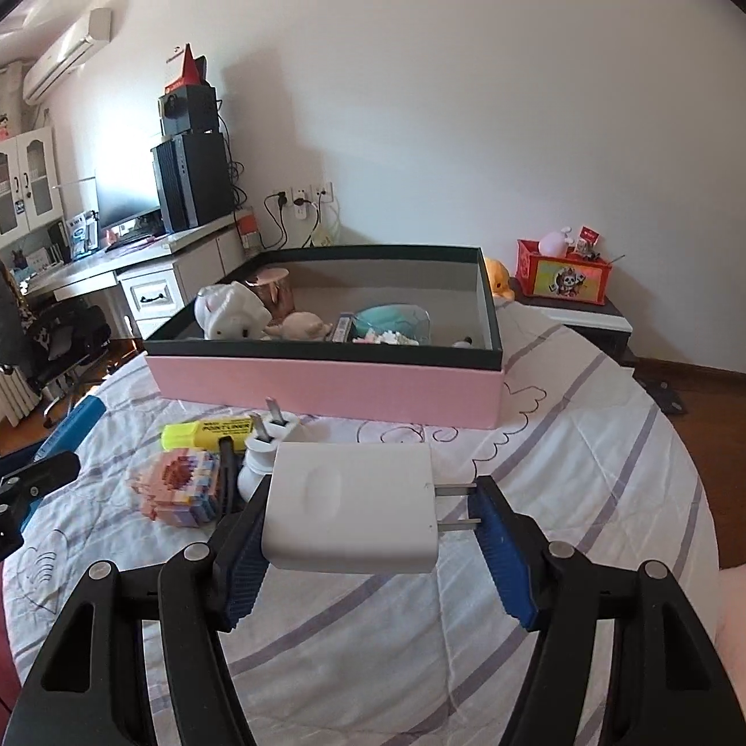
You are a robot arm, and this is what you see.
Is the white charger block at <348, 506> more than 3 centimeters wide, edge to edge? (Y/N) Y.
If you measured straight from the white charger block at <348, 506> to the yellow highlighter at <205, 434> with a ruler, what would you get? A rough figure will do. Roughly 17 centimeters.
